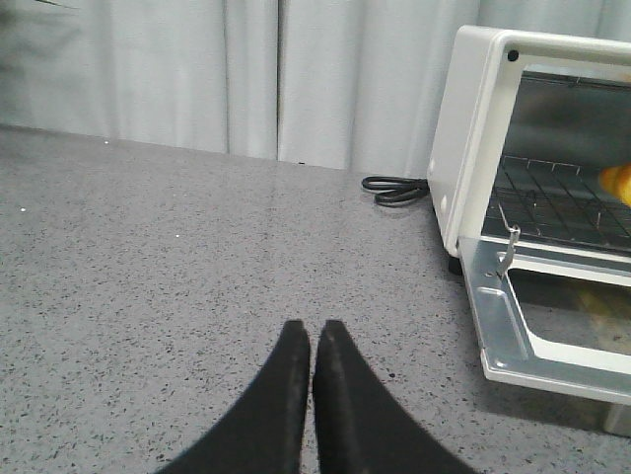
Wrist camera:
**my fingertips and the oven @ (x=473, y=129): how far apart?**
11.8 in

